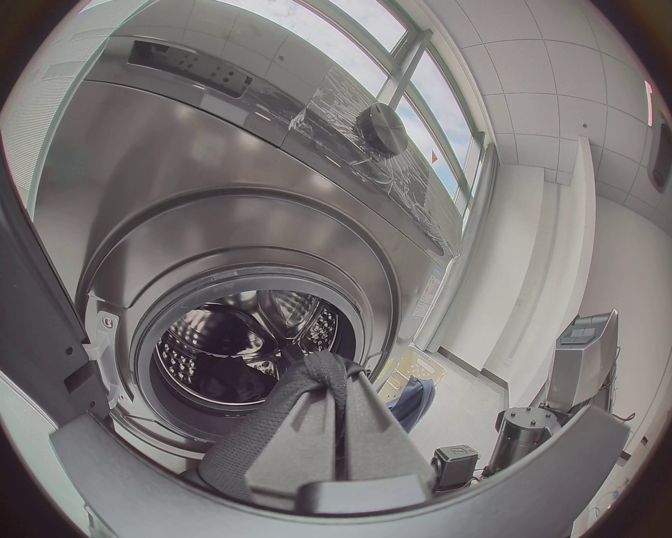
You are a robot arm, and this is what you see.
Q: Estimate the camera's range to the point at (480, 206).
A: 181.7 cm
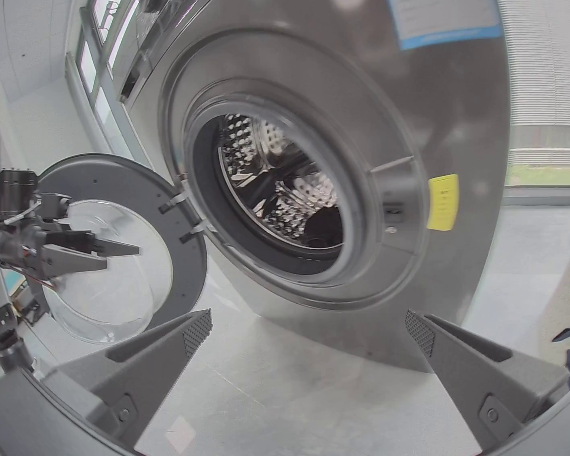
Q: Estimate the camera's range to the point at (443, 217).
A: 15.2 cm
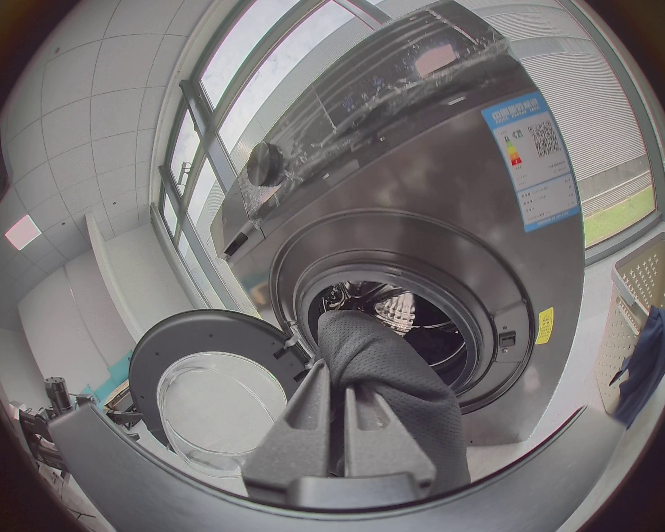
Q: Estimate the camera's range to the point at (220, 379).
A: 28.2 cm
